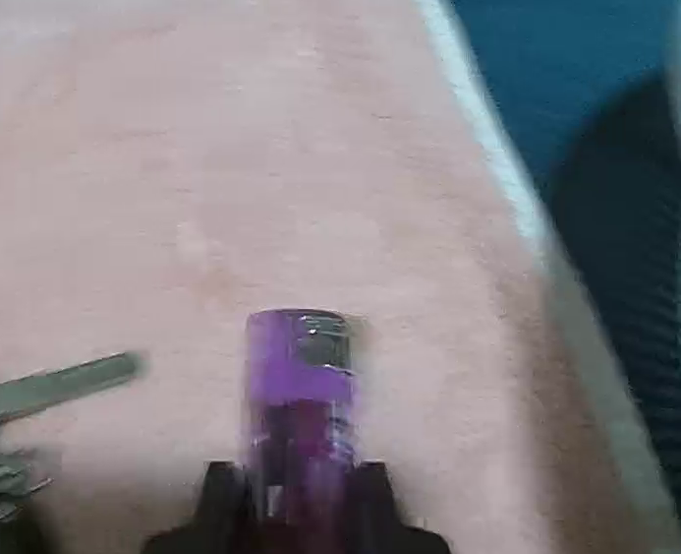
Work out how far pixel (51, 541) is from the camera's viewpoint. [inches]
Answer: 4.2 in.
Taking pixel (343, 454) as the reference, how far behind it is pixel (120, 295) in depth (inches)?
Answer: 0.8 in.
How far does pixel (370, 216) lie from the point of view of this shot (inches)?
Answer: 5.6 in.
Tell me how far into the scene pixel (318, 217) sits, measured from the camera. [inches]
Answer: 5.6 in.
